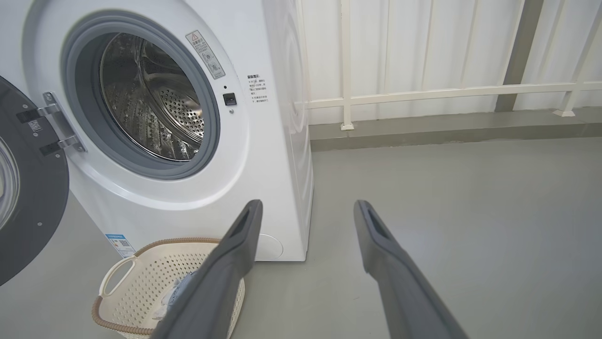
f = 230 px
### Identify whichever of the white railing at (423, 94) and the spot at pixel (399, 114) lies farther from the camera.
The spot at pixel (399, 114).

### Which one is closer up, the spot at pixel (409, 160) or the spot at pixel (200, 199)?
The spot at pixel (200, 199).

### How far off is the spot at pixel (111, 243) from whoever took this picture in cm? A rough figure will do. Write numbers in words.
Sixty-six centimetres.

